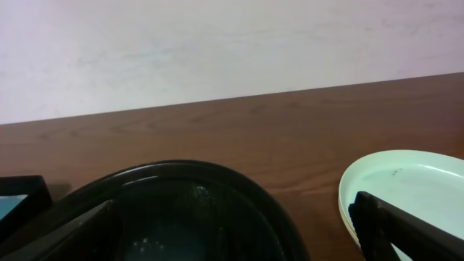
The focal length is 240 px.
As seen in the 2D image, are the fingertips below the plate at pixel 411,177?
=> Yes.
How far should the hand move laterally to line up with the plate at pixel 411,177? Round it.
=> 23 cm to the right.
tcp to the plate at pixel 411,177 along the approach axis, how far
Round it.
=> 17 cm.
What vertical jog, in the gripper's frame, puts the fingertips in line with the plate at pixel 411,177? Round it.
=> 11 cm down.
